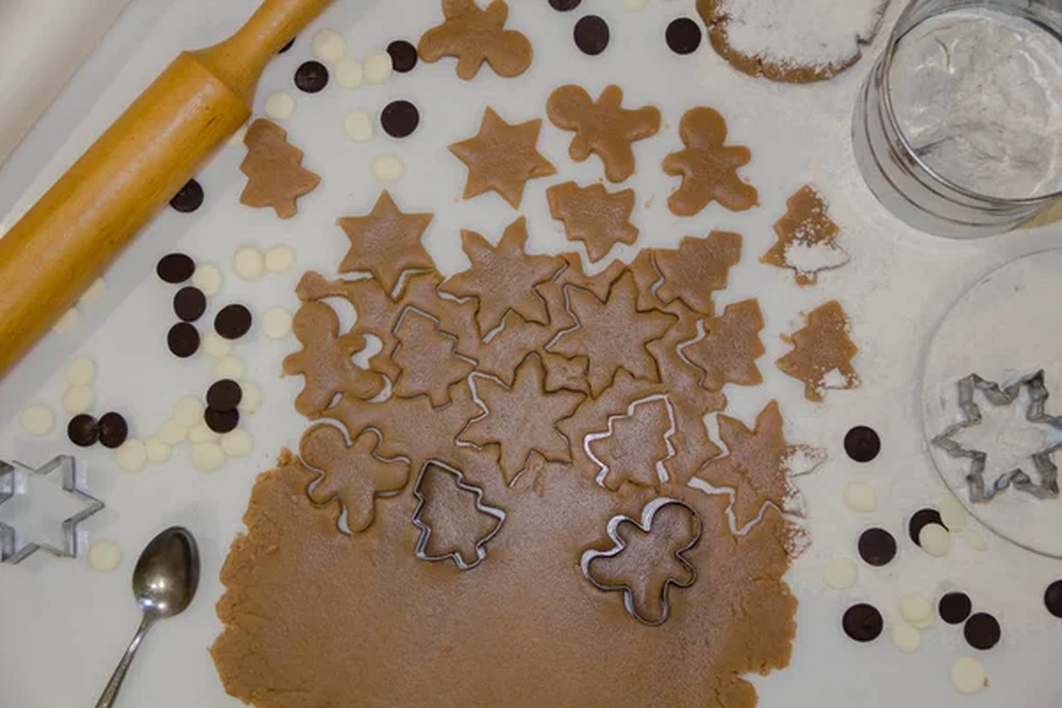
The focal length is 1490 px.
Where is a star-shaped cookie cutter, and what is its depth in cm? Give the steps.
Position in the image: (981, 455)
Opposite edges: (976, 374), (1020, 491)
Apparent size = √((1020 - 976)² + (491 - 374)²) = 125 px
True size ≈ 5.9 cm
Depth = focal length × true size / apparent size = 1490 × 5.9 / 125 = 70.3 cm
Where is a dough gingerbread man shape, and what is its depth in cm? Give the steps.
Position in the image: (602, 126)
Opposite edges: (549, 98), (632, 142)
Apparent size = √((632 - 549)² + (142 - 98)²) = 94 px
True size ≈ 4.6 cm
Depth = focal length × true size / apparent size = 1490 × 4.6 / 94 = 72.9 cm
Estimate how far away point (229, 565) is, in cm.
71.5
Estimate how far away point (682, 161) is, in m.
0.723
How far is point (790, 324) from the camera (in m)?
0.721
